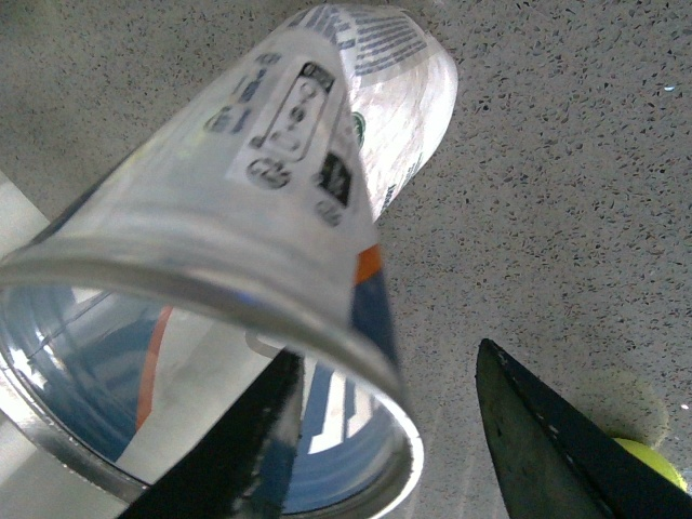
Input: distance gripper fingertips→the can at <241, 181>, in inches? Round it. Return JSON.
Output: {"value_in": 2}
